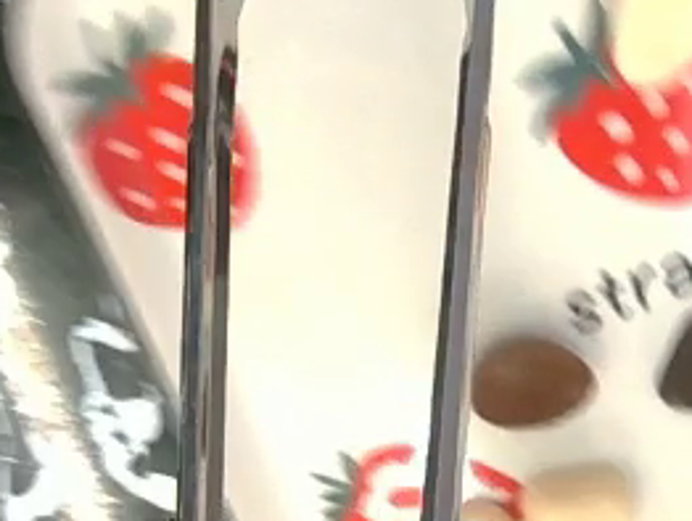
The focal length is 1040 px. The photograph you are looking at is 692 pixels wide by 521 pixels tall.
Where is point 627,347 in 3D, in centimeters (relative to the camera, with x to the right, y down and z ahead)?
(8.5, 2.7, 31.4)

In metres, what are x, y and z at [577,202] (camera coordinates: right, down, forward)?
(0.067, -0.016, 0.306)

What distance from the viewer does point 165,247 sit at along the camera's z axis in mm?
306

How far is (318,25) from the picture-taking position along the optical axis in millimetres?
297

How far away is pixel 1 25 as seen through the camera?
302 millimetres

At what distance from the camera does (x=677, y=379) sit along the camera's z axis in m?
0.312

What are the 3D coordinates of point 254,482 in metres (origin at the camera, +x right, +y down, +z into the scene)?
(-0.029, 0.069, 0.318)

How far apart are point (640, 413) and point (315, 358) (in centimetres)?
10.2

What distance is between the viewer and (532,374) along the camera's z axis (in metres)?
0.306

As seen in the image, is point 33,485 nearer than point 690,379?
No

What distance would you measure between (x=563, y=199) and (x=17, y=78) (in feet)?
0.517

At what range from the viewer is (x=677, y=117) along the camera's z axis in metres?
0.302

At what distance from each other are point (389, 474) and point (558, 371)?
0.205ft

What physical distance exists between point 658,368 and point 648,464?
0.031 meters

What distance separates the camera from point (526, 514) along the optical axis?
0.324 m

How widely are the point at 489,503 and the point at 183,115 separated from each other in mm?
151

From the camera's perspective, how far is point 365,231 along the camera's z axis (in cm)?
30.8

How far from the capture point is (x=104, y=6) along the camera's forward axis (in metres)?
0.294

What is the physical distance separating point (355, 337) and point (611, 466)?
9.1 centimetres
